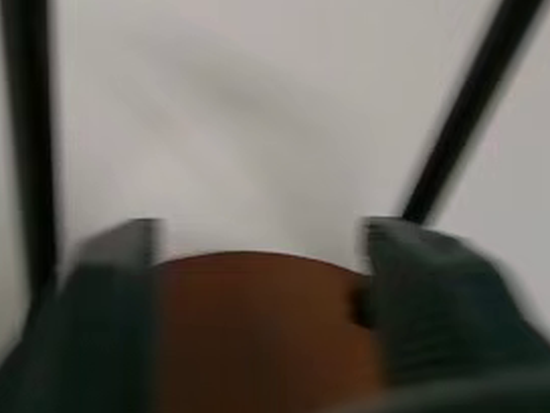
### Need depth of point (247,118) from the camera.
217 mm.

### Need depth of point (443,312) from the camera.
86 mm.

### Need depth of point (273,213) from the camera.
197 mm.

